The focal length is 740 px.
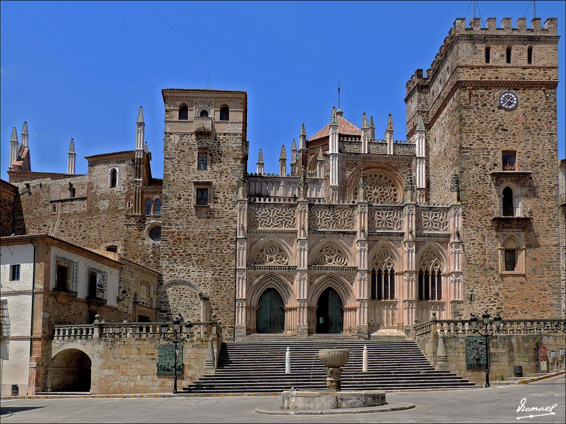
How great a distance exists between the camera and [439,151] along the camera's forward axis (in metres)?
47.7

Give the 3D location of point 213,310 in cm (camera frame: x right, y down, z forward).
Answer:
(-401, 566, 4234)

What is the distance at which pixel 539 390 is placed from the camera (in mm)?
25484

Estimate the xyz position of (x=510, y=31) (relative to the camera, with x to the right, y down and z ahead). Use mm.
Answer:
(13525, -10764, 43875)

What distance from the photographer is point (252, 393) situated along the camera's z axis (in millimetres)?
31469

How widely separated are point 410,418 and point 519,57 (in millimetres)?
30083

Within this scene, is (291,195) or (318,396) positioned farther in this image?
(291,195)

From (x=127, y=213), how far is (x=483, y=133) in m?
25.3

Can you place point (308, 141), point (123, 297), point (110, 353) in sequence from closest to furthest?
point (110, 353) < point (123, 297) < point (308, 141)

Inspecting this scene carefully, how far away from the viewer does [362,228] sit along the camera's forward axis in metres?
42.7

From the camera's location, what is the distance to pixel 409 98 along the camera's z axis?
54.5 meters

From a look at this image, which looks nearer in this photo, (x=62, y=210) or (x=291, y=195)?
(x=291, y=195)

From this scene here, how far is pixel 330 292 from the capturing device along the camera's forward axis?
141 feet

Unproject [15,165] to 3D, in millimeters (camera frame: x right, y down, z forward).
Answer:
(-24521, -4226, 67562)

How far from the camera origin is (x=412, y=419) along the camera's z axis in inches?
771

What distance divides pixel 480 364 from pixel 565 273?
10.7 metres

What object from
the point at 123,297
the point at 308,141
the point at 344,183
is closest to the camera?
the point at 123,297

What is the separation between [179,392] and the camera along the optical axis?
31.8 meters

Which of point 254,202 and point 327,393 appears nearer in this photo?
point 327,393

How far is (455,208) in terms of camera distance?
4294 centimetres

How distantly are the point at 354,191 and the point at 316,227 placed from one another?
22.9ft

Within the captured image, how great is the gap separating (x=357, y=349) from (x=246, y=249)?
8953 mm

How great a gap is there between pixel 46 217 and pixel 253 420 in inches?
1549
